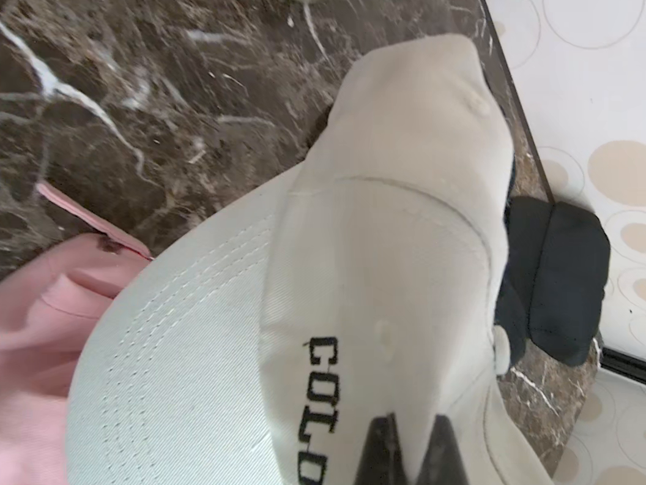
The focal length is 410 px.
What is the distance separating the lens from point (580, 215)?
0.514 m

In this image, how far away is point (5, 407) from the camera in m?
0.191

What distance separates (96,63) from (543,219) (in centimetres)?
49.5

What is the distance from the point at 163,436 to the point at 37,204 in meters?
0.166

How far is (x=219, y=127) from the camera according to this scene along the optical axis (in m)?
0.301

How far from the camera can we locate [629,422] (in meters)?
0.679

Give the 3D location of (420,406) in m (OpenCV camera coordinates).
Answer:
(0.022, 0.033, 0.090)

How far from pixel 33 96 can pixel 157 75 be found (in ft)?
0.203

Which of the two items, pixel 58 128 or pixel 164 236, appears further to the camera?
pixel 164 236

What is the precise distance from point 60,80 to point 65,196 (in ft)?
0.199

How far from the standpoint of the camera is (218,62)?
0.293m

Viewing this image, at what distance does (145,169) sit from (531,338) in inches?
19.83

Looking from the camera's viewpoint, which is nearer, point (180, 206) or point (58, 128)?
point (58, 128)

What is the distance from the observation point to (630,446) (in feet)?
2.159

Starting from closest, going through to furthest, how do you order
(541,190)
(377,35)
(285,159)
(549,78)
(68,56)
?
1. (68,56)
2. (285,159)
3. (377,35)
4. (549,78)
5. (541,190)

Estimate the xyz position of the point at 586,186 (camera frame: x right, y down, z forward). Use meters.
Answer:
(0.384, -0.075, 0.530)

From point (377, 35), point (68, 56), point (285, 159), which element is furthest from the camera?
point (377, 35)

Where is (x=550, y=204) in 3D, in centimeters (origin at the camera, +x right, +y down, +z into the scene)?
(32.9, -5.0, 53.9)

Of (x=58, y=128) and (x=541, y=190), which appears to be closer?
(x=58, y=128)

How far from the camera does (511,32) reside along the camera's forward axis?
45.1cm

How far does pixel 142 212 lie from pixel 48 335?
0.088 m

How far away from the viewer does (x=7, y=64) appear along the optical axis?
0.803 feet

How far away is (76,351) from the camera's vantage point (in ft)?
0.751
